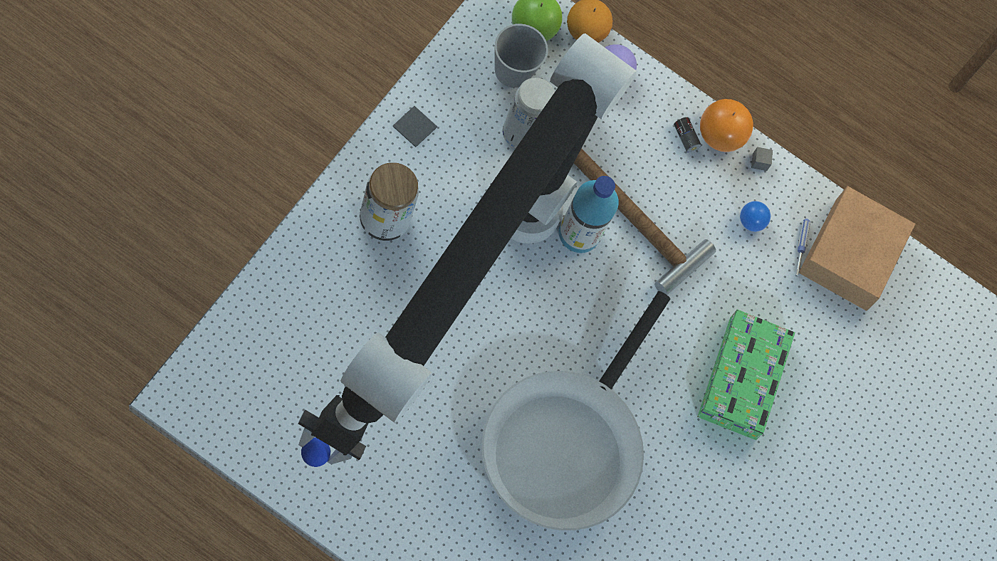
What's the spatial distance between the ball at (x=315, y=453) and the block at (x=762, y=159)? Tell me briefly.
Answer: It comes to 0.90 meters.
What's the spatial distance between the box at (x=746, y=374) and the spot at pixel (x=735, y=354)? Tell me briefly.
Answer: It comes to 0.04 meters.
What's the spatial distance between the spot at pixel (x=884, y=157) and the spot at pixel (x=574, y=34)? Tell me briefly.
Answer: It comes to 1.19 meters.
